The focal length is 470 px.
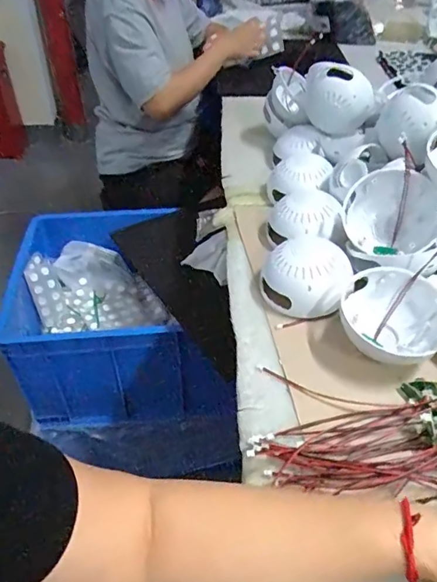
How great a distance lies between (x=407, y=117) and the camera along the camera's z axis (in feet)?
1.97

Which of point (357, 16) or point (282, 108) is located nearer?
point (282, 108)

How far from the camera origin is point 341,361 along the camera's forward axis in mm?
506

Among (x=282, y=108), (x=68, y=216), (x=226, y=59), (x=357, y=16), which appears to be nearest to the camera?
(x=282, y=108)

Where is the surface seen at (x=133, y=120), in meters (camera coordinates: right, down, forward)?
(-0.204, -0.408, 1.116)

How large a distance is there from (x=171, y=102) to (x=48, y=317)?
1.804 feet

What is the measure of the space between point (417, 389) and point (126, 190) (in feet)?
3.21

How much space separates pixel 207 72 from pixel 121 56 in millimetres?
168

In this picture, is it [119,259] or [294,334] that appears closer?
[294,334]

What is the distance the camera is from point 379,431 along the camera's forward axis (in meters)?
0.44

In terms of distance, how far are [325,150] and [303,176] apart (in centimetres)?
9.4

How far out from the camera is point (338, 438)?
43.6 centimetres

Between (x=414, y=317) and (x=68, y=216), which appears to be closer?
(x=414, y=317)

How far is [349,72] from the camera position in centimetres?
70.2

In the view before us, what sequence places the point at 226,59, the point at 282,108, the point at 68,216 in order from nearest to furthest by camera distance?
the point at 282,108 → the point at 226,59 → the point at 68,216

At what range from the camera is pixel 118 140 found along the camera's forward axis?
1.15 meters

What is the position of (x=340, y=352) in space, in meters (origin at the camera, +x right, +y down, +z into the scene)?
(0.135, 0.068, 0.514)

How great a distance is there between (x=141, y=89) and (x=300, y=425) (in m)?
0.85

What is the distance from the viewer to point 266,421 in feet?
1.49

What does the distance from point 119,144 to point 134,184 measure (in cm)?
12.2

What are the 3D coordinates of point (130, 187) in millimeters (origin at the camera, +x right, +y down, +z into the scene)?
(-235, -279, 1251)

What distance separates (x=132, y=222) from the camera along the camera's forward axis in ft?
3.63

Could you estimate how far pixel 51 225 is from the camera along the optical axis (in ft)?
3.41
